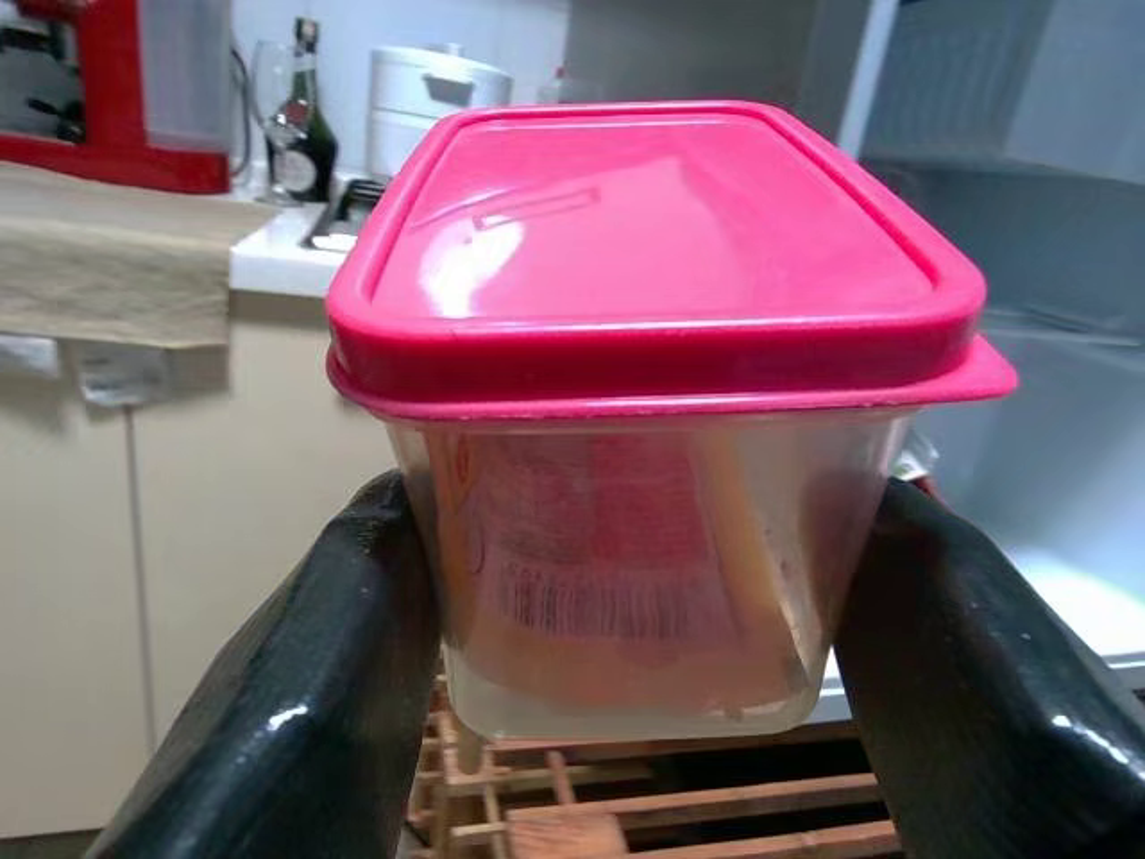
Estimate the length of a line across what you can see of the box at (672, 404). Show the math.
True span ≈ 10.3 cm
Edge pixels: (663, 105), (683, 738)
Span in the image = √((683 - 663)² + (738 - 105)²) = 633 px
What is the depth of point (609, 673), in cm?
9.6
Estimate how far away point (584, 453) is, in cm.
7.0
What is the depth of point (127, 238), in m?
0.60
